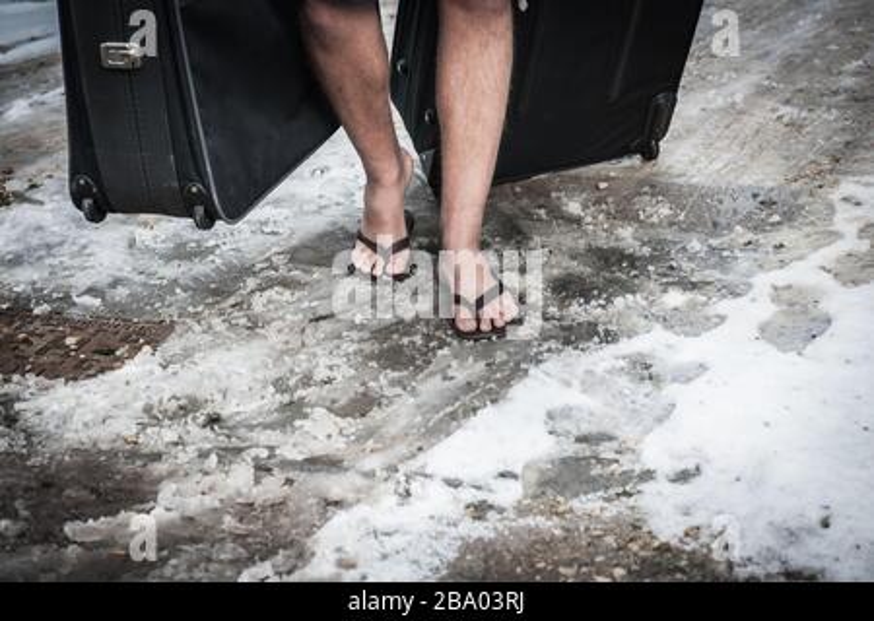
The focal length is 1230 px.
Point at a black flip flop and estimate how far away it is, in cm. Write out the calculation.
Position in the image: (476, 317)
Edges: (455, 334), (505, 290)
Size in pixels = √((505 − 455)² + (334 − 290)²) = 67 px
Physical size ≈ 11.0 cm
Distance = focal length × physical size ÷ size in pixels = 1230 × 11.0 ÷ 67 = 201.9 cm
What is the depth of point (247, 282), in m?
2.143
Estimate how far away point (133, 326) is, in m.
2.044
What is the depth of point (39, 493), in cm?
172.4
